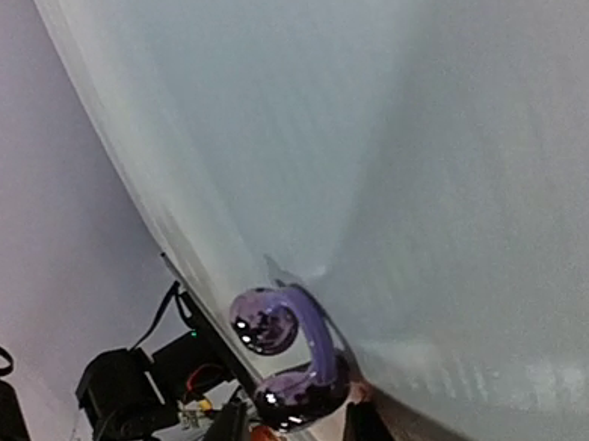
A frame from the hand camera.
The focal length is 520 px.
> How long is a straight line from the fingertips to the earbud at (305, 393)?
Around 10 millimetres.
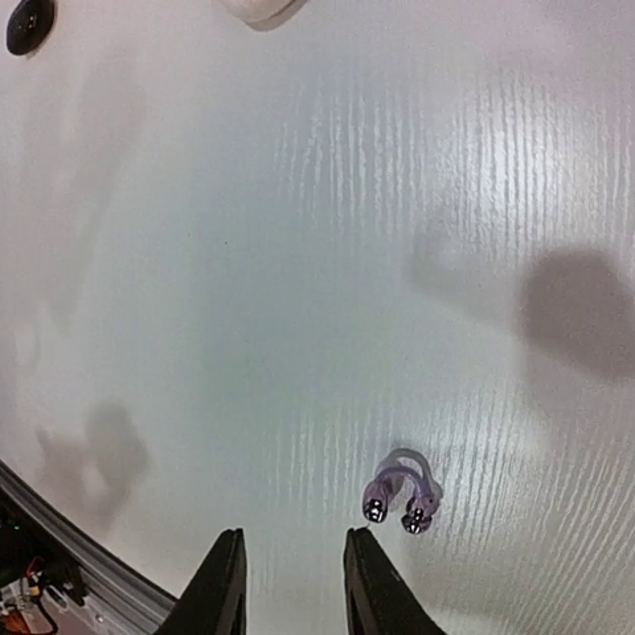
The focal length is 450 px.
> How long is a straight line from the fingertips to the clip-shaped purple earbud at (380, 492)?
Around 83 millimetres.
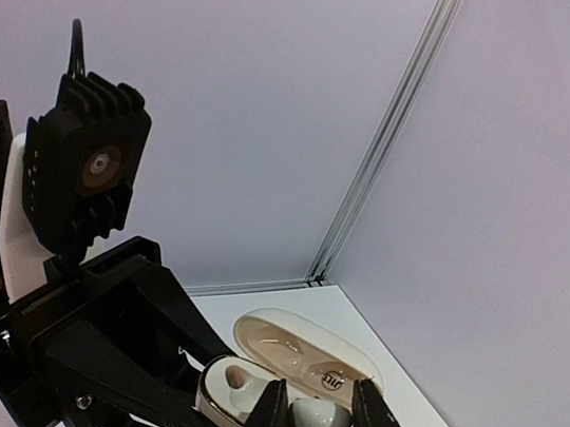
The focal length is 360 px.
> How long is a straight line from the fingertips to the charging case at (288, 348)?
Around 20 millimetres.
